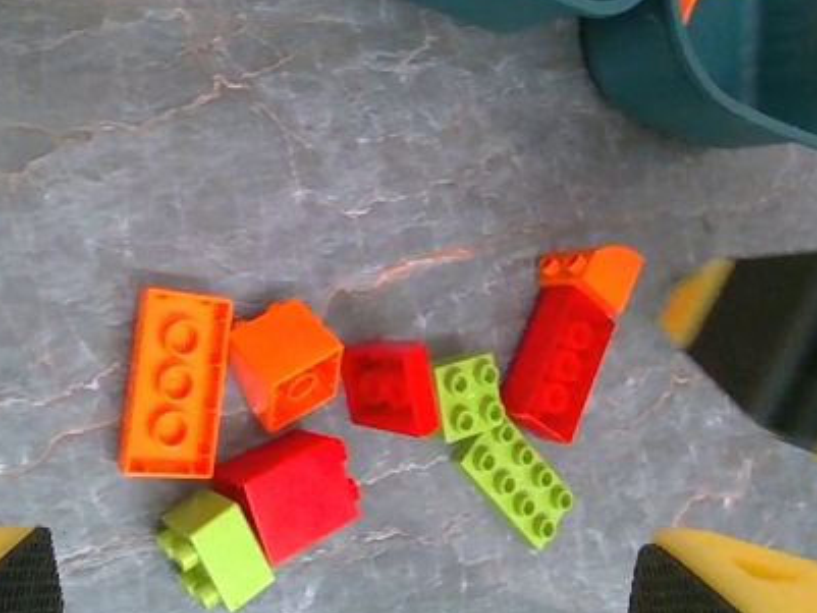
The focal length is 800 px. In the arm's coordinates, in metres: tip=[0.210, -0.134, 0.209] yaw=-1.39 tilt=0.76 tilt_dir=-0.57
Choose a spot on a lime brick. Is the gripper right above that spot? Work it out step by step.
Lime brick: pixel (206, 536)
Spot straight below the gripper: (19, 419)
Error right in the picture ≈ 0.053 m
Error up in the picture ≈ -0.039 m
Picture right, in the arm's axes = (cos(yaw), sin(yaw)) = (cos(-1.39), sin(-1.39)) = (0.180, -0.984)
Picture up, in the arm's axes = (-sin(yaw), cos(yaw)) = (0.984, 0.180)
Move = error right × picture right + error up × picture up = 0.053 × (0.180, -0.984) + (-0.039) × (0.984, 0.180) = (-0.029, -0.059) m
New position = tip + move = (0.210, -0.134) + (-0.029, -0.059) = (0.181, -0.193) m
Length of the move = √((-0.029)² + (-0.059)²) = 0.066 m
Lined up (within 0.02 m)? 0.066 ≥ 0.02, so no
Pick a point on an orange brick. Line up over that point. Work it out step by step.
Orange brick: pixel (184, 328)
Spot straight below the gripper: (19, 419)
Error right in the picture ≈ 0.053 m
Error up in the picture ≈ 0.029 m
Picture right, in the arm's axes = (cos(yaw), sin(yaw)) = (cos(-1.39), sin(-1.39)) = (0.180, -0.984)
Picture up, in the arm's axes = (-sin(yaw), cos(yaw)) = (0.984, 0.180)
Move = error right × picture right + error up × picture up = 0.053 × (0.180, -0.984) + 0.029 × (0.984, 0.180) = (0.038, -0.047) m
New position = tip + move = (0.210, -0.134) + (0.038, -0.047) = (0.248, -0.181) m
Length of the move = √(0.038² + (-0.047)²) = 0.060 m
Lined up to begin with (within 0.02 m)? 0.060 ≥ 0.02, so no
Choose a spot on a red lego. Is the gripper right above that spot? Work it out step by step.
Red lego: pixel (296, 491)
Spot straight below the gripper: (19, 419)
Error right in the picture ≈ 0.085 m
Error up in the picture ≈ -0.028 m
Picture right, in the arm's axes = (cos(yaw), sin(yaw)) = (cos(-1.39), sin(-1.39)) = (0.180, -0.984)
Picture up, in the arm's axes = (-sin(yaw), cos(yaw)) = (0.984, 0.180)
Move = error right × picture right + error up × picture up = 0.085 × (0.180, -0.984) + (-0.028) × (0.984, 0.180) = (-0.012, -0.089) m
New position = tip + move = (0.210, -0.134) + (-0.012, -0.089) = (0.198, -0.223) m
Length of the move = √((-0.012)² + (-0.089)²) = 0.090 m
Lined up (within 0.02 m)? 0.090 ≥ 0.02, so no
